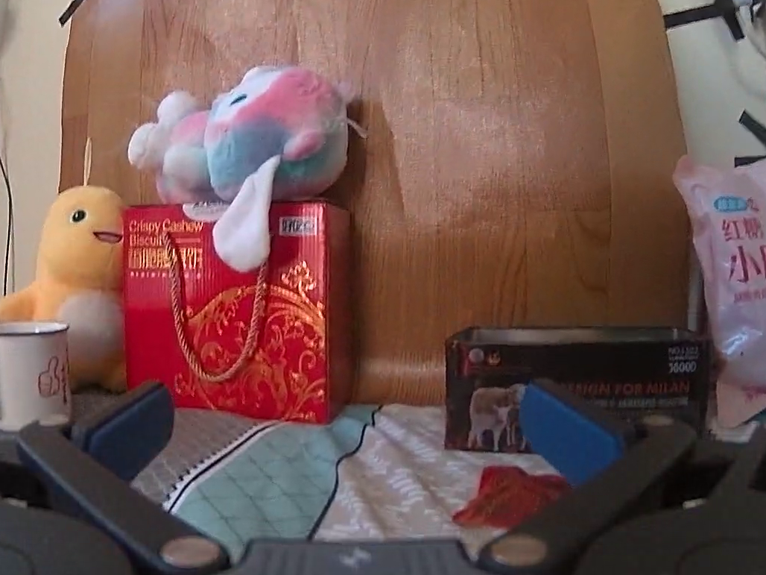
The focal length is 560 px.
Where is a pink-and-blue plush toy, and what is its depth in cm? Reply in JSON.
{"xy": [272, 139], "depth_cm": 44.5}
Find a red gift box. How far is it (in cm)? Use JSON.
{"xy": [276, 357], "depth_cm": 48.0}
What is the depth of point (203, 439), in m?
0.388
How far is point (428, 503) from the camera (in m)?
0.286
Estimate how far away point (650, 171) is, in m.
0.496
